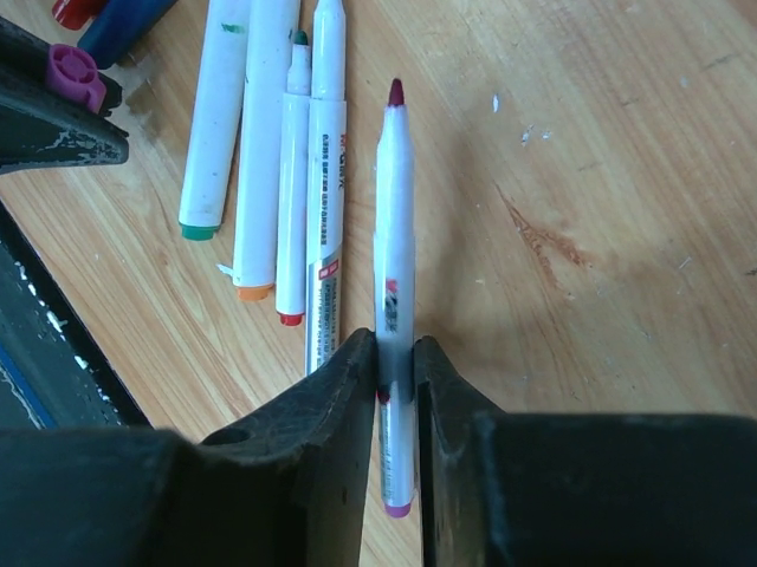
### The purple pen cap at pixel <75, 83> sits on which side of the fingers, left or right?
left

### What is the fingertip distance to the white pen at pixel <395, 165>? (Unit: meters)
~0.054 meters

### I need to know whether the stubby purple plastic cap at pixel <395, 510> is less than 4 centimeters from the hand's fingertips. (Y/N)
N

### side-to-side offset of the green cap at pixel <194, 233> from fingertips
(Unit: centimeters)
6.6 centimeters left

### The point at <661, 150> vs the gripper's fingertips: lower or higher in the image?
higher

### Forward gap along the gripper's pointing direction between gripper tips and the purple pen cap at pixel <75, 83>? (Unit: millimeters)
~53 millimeters

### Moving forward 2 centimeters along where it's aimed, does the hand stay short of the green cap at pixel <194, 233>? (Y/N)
Y

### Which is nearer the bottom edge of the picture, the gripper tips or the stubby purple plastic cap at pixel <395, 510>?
the stubby purple plastic cap at pixel <395, 510>

